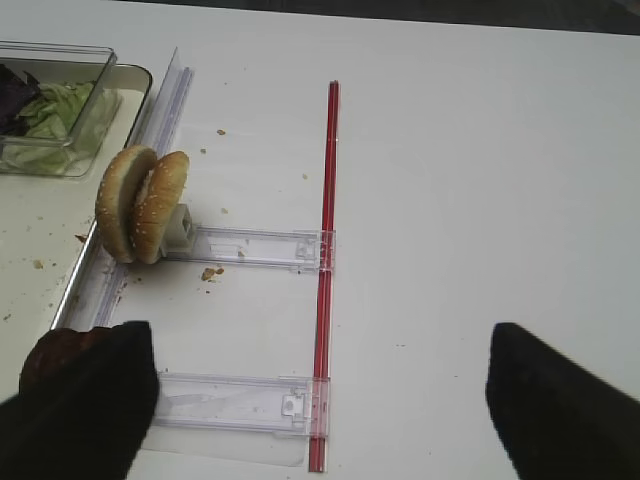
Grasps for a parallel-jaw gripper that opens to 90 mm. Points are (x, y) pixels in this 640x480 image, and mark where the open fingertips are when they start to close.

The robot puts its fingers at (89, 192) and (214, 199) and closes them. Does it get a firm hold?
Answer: Yes

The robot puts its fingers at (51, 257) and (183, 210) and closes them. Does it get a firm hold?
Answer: No

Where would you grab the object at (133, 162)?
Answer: [[85, 225], [203, 172]]

